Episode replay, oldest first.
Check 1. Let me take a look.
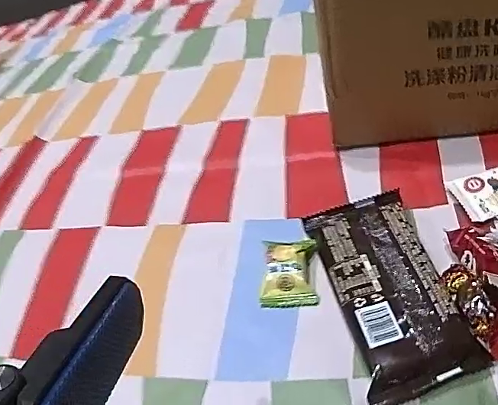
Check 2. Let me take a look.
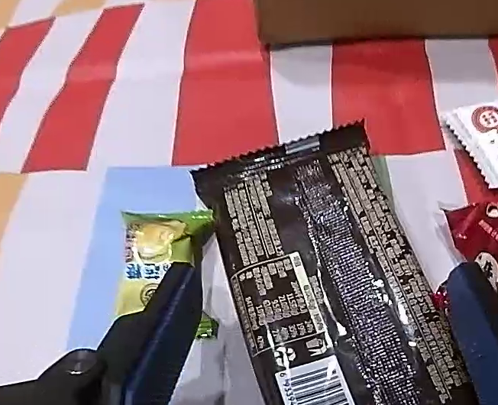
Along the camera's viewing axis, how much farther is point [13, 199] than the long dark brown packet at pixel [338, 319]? 5.8 centimetres
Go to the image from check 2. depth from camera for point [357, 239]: 13.2 centimetres
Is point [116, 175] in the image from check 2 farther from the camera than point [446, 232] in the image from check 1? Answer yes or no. no
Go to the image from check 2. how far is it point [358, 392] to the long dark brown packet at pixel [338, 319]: 2.1 centimetres
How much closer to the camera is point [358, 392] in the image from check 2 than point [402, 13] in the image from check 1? 14.3 centimetres
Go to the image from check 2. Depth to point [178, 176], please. 17.4 centimetres
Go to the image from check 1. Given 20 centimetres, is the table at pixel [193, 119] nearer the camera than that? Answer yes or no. no
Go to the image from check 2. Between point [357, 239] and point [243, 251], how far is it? 3.3 centimetres
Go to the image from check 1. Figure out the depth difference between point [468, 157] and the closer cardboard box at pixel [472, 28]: 4.8 centimetres
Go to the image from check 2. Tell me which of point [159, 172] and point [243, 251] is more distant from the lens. point [159, 172]
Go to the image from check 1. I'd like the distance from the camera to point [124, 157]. 38.6 centimetres
